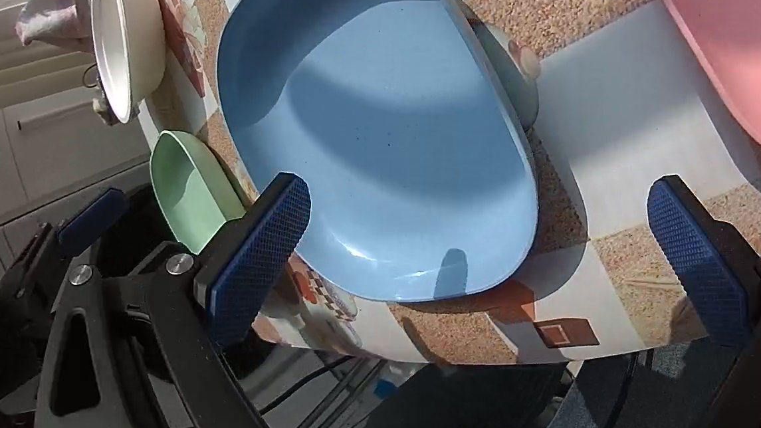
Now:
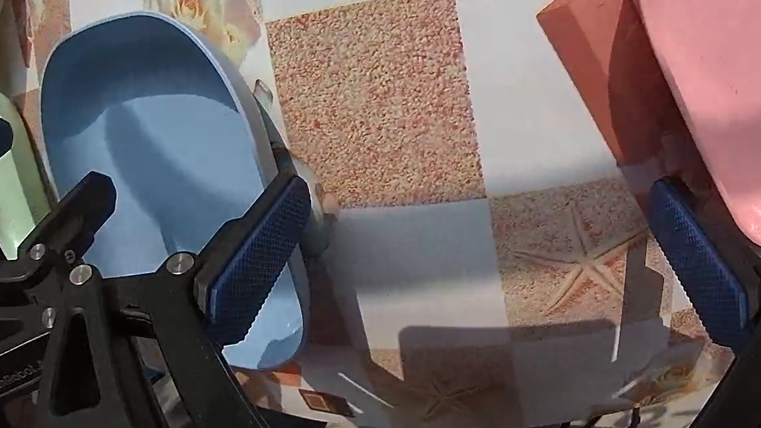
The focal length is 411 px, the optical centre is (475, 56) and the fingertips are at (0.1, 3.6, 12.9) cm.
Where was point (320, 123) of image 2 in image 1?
out of view
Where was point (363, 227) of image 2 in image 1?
[569, 72]
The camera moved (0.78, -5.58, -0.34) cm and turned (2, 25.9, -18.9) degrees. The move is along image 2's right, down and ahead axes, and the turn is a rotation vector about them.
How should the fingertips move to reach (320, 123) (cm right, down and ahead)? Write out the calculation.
Same point in image 1: out of view, so can't triangulate
Depth by eye ≈ 14.1 cm
Right of the camera ≈ -5.7 cm
Down from the camera ≈ 2.4 cm
Offset = (right, down, depth) − fingertips = (-5.7, 2.4, 14.1) − (0.1, 3.6, 12.9) = (-5.8, -1.2, 1.2) cm
Is that point where the fingertips would close? no
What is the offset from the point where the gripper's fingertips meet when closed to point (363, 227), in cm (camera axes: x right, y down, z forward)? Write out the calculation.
Same point in image 1: (569, 72)
Lens distortion: too large to triangulate
Depth by eye ≈ 14.3 cm
Right of the camera ≈ -4.3 cm
Down from the camera ≈ 6.5 cm
Offset = (right, down, depth) − fingertips = (-4.3, 6.5, 14.3) − (0.1, 3.6, 12.9) = (-4.4, 2.9, 1.4) cm
Is that point where the fingertips would close? no
